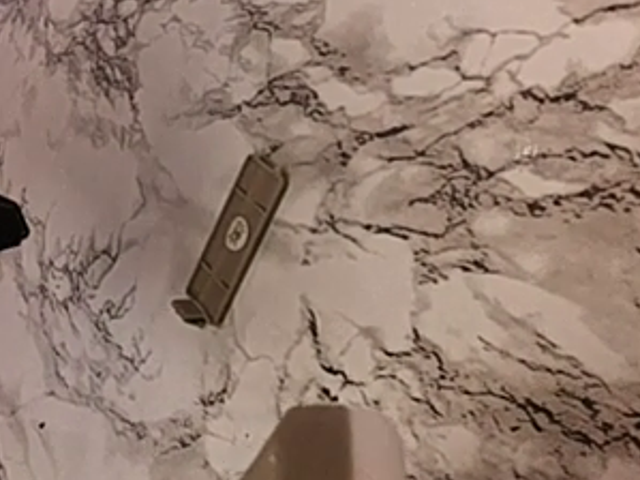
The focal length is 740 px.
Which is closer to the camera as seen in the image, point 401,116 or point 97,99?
point 401,116

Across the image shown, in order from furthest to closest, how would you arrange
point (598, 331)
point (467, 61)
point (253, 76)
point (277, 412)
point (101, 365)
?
point (101, 365) → point (253, 76) → point (277, 412) → point (467, 61) → point (598, 331)

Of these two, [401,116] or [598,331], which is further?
[401,116]

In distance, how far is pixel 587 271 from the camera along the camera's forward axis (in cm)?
15.2

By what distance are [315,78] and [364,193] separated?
1.94 inches

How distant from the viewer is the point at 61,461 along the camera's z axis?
0.313m

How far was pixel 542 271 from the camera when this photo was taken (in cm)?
16.1

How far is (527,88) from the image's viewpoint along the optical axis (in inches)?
6.79

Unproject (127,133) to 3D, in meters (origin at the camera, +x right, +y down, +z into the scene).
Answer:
(-0.088, -0.048, 0.327)

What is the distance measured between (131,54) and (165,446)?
190 millimetres

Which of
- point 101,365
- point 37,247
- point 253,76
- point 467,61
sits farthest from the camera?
point 37,247

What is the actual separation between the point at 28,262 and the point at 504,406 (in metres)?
0.307

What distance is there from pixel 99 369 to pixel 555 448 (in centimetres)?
21.0

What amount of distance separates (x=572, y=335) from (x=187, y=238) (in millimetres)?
158

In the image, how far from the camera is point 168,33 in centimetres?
31.8

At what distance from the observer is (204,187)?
269mm

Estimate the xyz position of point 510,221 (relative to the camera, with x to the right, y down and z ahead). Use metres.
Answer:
(0.045, -0.004, 0.170)

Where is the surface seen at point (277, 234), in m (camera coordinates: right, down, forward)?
(-0.014, -0.002, 0.233)

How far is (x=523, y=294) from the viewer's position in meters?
0.163

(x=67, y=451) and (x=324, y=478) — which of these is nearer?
(x=324, y=478)

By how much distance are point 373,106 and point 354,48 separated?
24 mm

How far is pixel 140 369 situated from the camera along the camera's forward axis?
27.6 centimetres

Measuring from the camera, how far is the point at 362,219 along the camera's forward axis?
20.5 centimetres
